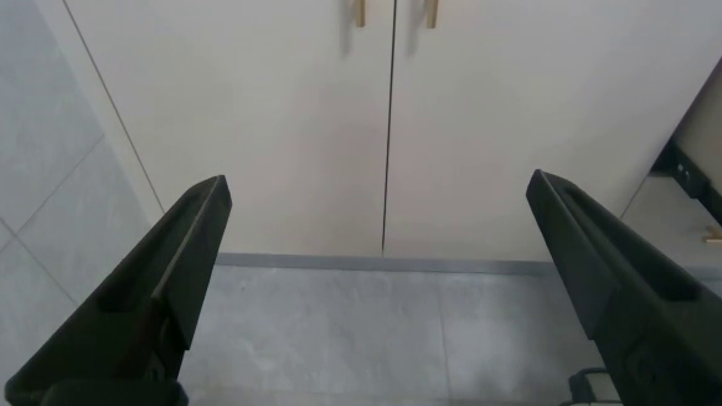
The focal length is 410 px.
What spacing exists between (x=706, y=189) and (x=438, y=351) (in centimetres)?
47.9

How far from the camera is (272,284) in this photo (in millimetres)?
847

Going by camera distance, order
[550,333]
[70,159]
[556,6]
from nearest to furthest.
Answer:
[556,6] → [70,159] → [550,333]

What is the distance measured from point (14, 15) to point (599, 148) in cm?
76.7

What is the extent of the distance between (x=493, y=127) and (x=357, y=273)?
17.19 inches

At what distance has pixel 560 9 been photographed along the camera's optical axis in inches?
18.11

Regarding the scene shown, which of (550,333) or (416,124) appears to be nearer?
(416,124)

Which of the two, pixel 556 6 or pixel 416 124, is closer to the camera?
pixel 556 6

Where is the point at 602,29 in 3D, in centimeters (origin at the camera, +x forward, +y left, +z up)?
(47.4, -28.0, 20.2)

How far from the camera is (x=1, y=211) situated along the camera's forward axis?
440 millimetres

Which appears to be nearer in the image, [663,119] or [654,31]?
[654,31]

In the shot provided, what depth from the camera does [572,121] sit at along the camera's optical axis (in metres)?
0.560

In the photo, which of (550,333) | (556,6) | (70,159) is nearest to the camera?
(556,6)

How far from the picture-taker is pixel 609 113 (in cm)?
55.0

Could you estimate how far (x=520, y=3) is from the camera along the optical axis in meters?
0.457

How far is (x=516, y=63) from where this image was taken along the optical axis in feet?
1.664

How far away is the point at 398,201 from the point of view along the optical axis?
0.679 metres

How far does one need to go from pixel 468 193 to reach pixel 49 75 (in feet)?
1.998

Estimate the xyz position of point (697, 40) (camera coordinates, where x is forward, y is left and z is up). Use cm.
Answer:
(47.9, -39.4, 19.0)

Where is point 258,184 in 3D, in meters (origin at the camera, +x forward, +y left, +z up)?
(0.662, 0.169, 0.031)

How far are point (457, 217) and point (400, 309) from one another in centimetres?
23.5

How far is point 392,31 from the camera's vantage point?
1.599 feet

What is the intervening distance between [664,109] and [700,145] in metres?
0.067
